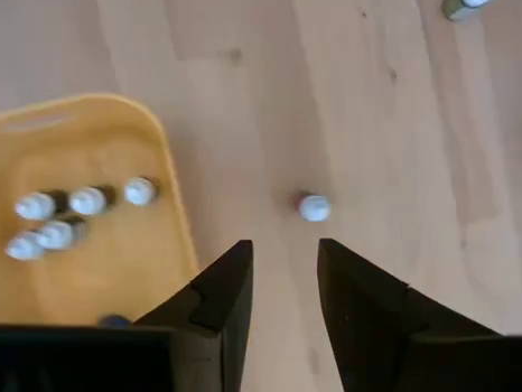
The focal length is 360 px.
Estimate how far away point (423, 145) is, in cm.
29.0
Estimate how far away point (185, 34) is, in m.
0.268
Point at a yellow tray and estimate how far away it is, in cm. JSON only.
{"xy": [67, 145], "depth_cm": 25.4}
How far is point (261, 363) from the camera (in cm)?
28.7
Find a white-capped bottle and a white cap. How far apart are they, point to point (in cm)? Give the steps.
White-capped bottle: pixel (40, 205), depth ≈ 23.5 cm
White cap: pixel (140, 189), depth ≈ 23.2 cm
Gap across the image ≈ 6.7 cm
Depth gap = 23.5 - 23.2 = 0.3 cm
Straight-line distance = √(gap across the image² + depth gap²) = √(6.7² + 0.3²) = 6.7 cm
